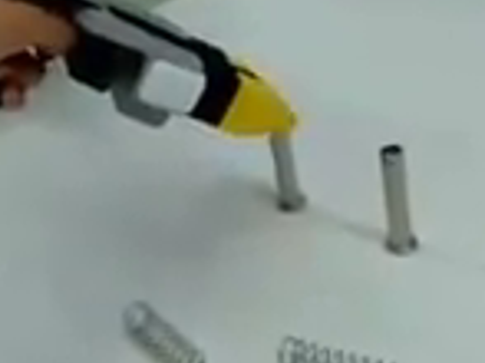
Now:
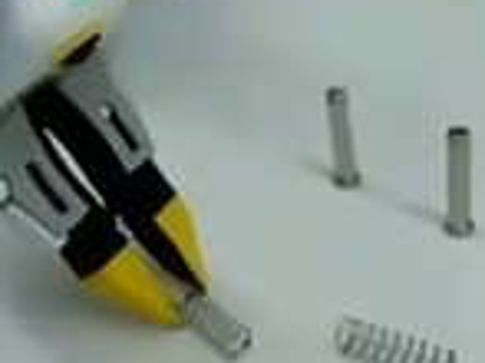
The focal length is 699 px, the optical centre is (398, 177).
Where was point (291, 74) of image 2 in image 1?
hidden
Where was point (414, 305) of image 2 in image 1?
[359, 322]
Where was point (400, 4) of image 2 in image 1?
[345, 32]
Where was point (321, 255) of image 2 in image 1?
[267, 279]
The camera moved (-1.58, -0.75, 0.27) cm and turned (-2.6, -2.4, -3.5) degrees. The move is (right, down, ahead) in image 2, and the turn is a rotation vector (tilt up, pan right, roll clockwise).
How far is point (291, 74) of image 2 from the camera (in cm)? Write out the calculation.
In image 1: hidden, so can't triangulate
Depth ≈ 52.5 cm
